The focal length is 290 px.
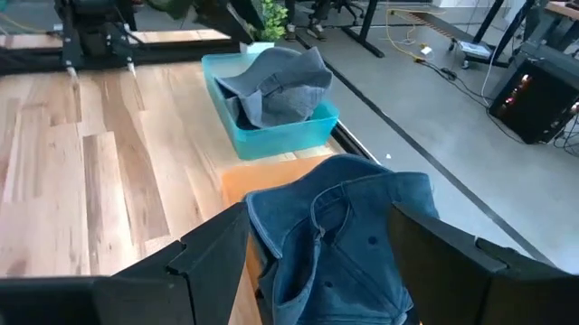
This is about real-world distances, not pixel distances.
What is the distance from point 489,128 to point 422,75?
896 mm

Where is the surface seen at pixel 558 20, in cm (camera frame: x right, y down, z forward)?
(214.4, -116.4, 237.2)

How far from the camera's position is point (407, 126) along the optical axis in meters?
2.25

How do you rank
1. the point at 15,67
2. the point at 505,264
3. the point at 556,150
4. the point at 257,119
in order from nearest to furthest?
the point at 505,264 < the point at 257,119 < the point at 15,67 < the point at 556,150

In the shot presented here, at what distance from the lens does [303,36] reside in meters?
3.29

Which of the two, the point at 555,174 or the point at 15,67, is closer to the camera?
the point at 15,67

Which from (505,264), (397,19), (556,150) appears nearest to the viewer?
(505,264)

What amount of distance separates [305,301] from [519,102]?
113.16 inches

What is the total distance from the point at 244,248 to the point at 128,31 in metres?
0.80

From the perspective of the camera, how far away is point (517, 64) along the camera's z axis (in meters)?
2.41

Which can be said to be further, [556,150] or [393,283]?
[556,150]

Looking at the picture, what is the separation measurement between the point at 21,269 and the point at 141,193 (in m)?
0.14

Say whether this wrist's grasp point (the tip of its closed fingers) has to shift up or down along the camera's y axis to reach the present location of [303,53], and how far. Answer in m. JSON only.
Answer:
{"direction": "up", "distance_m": 0.219}

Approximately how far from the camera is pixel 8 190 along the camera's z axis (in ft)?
1.25

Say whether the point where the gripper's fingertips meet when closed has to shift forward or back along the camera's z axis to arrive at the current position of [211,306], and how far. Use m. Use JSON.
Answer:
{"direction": "back", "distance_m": 0.038}

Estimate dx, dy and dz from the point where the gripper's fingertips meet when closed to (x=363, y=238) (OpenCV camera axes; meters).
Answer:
(0.061, 0.062, 0.200)

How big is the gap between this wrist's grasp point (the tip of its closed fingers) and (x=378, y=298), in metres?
0.20

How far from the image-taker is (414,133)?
220.2 centimetres

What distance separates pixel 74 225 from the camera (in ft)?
1.18

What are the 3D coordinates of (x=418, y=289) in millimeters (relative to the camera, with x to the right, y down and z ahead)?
(36, 37, 85)

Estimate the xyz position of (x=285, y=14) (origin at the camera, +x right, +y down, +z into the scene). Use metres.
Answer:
(-0.022, -0.335, 0.659)

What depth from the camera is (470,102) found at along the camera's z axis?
106.88 inches

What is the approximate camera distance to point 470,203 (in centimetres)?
173.4

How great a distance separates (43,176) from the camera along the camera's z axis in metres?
0.40

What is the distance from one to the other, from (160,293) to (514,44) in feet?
13.41

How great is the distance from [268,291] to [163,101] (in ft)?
1.51

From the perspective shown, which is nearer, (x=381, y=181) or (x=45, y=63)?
(x=381, y=181)
